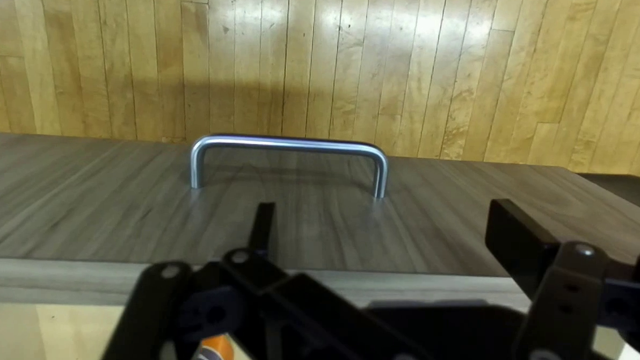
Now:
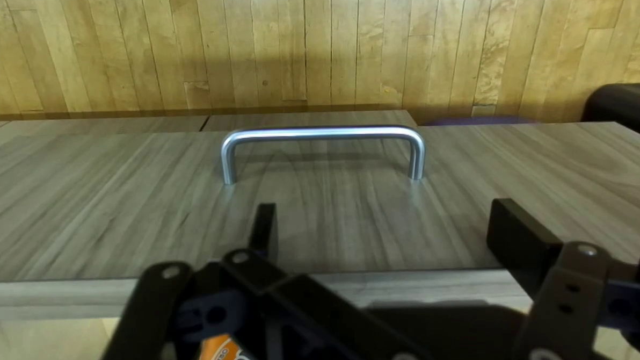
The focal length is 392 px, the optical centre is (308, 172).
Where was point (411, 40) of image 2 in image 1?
[381, 118]
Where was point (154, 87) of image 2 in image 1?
[131, 138]
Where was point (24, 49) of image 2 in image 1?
[4, 92]
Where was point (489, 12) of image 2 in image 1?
[451, 100]
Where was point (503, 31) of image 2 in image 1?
[464, 117]
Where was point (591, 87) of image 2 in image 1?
hidden
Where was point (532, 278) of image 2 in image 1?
on the gripper
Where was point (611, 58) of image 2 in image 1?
[557, 149]
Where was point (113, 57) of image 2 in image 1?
[94, 108]
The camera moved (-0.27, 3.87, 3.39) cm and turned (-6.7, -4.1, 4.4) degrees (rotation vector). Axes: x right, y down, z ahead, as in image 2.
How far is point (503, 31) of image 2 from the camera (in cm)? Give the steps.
In image 1: (464, 117)
Lens distortion: small
Corrected for the turn = (464, 117) rotated by (6.7, 4.1, -4.4) degrees = (495, 53)
Parallax in y = 53 - 31 = 22 px
Pixels from centre = 53 - 172 = -119 px
Depth = (focal length * move down - pixels from centre * move ahead) / parallax = (392 * 3.87 - (-119) * 3.39) / 22 = (1517.04 - (-403.41)) / 22 = 1920.45 / 22 = 87.3 cm
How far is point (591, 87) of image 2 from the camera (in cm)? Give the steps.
In image 1: hidden, so can't triangulate
Estimated depth: about 94.6 cm
